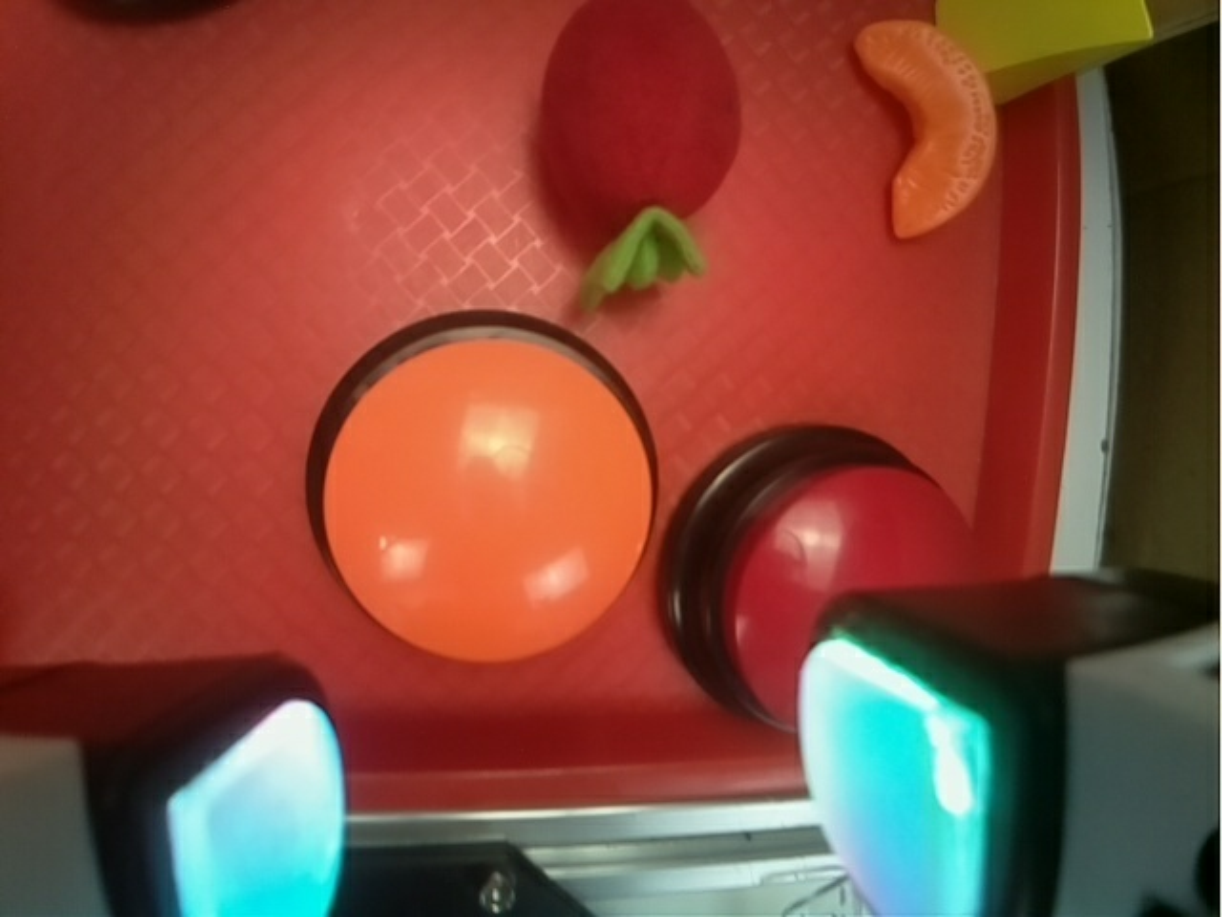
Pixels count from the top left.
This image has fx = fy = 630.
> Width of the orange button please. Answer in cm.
~7.1 cm
